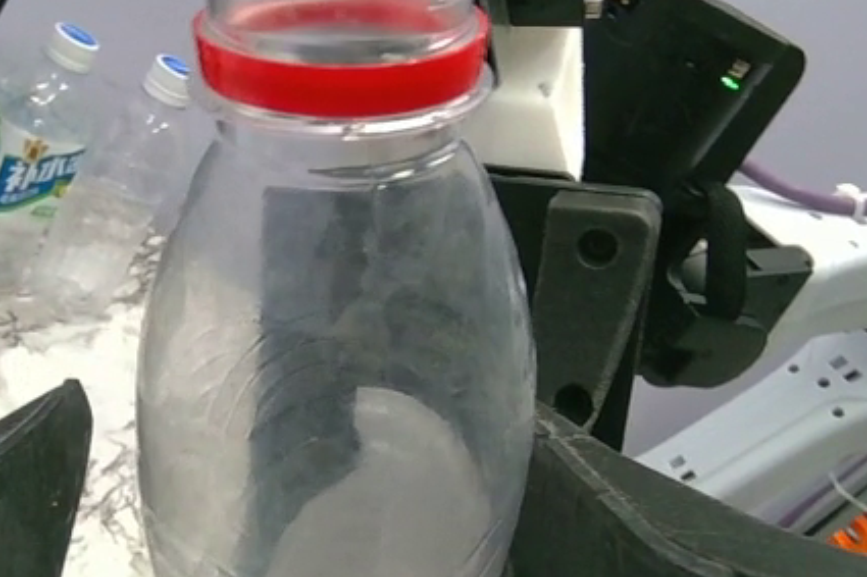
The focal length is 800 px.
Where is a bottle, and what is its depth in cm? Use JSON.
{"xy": [337, 396], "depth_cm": 8.7}
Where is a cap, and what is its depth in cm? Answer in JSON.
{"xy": [168, 74], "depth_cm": 51.3}
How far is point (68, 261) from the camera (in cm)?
60.4
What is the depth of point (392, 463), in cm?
9.0
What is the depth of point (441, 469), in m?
0.092
